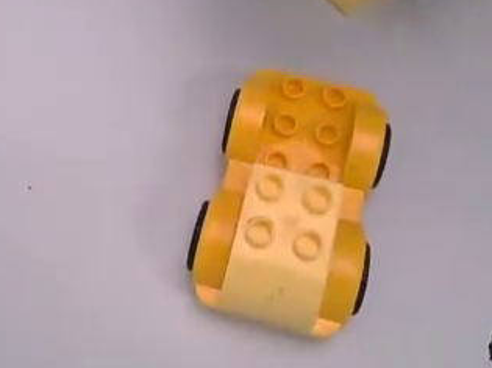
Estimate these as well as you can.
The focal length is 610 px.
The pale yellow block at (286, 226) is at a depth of 19.7 centimetres.
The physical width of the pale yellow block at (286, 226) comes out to 3.0 centimetres.
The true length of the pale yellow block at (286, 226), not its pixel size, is 4.9 centimetres.
